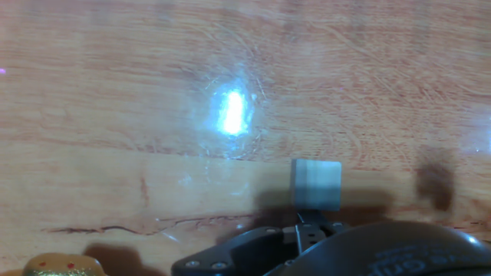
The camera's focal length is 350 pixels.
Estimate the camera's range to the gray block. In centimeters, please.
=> 22.2 centimetres
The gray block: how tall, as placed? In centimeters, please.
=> 2.2 centimetres
